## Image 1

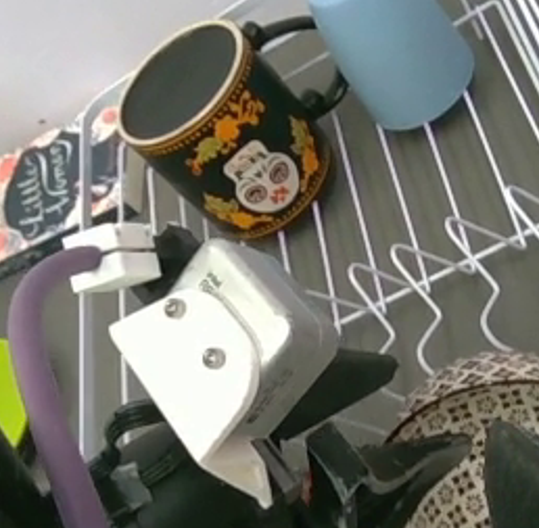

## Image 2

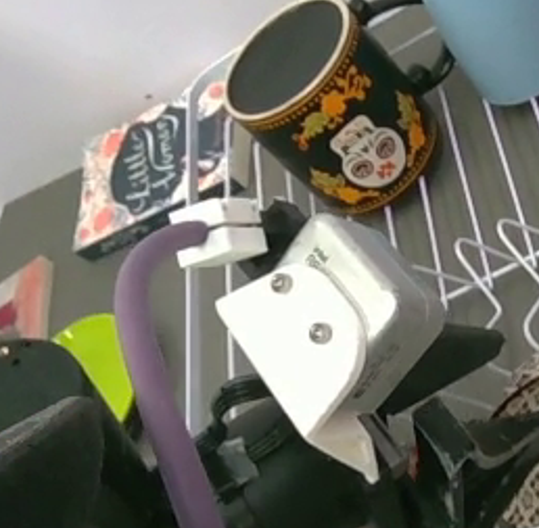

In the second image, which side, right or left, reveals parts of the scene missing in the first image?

left

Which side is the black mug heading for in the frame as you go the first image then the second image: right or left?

right

